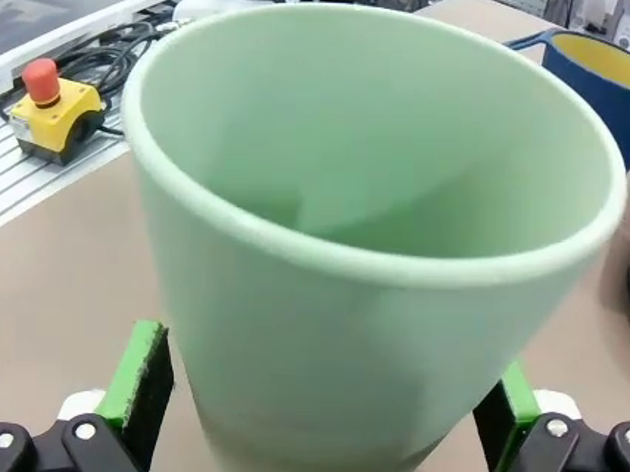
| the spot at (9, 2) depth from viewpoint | 0.726 m |
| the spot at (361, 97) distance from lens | 0.120 m |
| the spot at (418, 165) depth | 0.125 m |
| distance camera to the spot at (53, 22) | 0.662 m |
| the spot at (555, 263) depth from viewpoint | 0.062 m |
